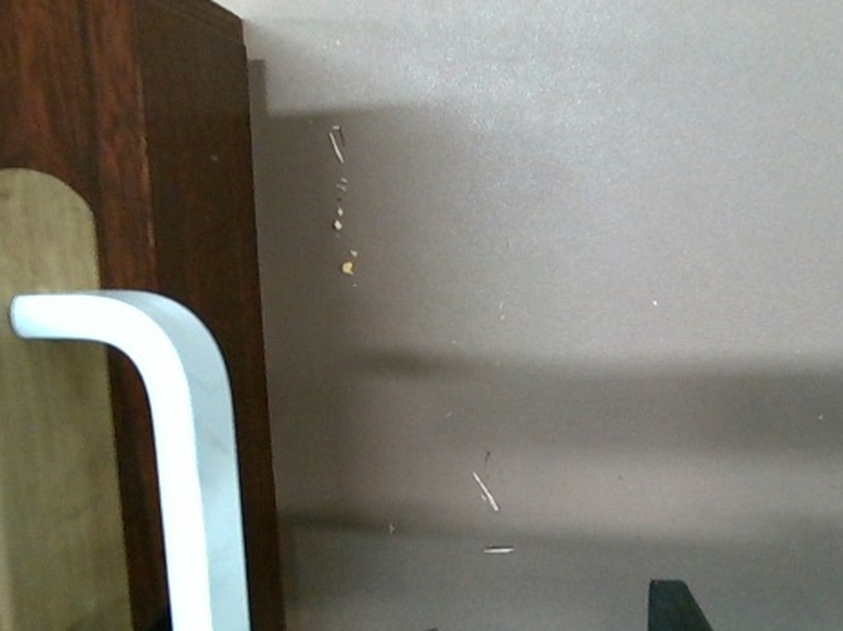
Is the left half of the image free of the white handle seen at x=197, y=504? no
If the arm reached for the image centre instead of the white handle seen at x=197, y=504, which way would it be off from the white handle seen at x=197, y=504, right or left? right
